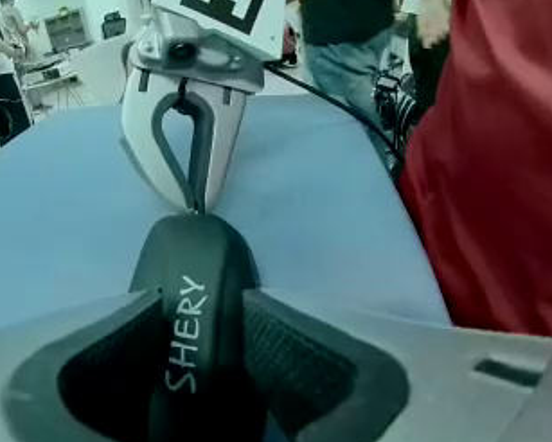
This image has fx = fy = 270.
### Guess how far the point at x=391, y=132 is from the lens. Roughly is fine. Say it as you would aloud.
one hundred eighty-seven centimetres

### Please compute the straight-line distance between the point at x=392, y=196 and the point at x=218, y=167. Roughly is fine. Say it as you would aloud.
eighteen centimetres

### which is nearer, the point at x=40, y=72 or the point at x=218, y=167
the point at x=218, y=167

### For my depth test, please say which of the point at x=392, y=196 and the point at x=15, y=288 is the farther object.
the point at x=392, y=196

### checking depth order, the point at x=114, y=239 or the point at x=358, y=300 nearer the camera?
the point at x=358, y=300

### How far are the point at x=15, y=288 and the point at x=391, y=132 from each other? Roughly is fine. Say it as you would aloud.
two hundred ten centimetres

